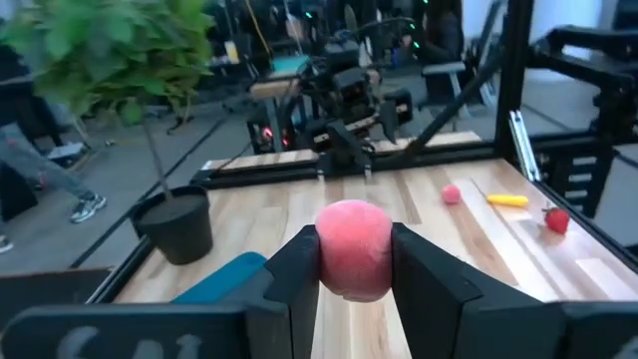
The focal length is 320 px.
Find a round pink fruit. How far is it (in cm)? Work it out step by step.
Pixel: (353, 248)
Endpoints: (353, 199), (353, 300)
Size in pixels = 300 - 199 = 101 px
True size: about 3.2 cm
Distance = focal length * true size / size in pixels = 320 * 3.2 / 101 = 10.1 cm
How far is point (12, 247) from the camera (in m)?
2.286
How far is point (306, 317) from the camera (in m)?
0.072
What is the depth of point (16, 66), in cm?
330.6
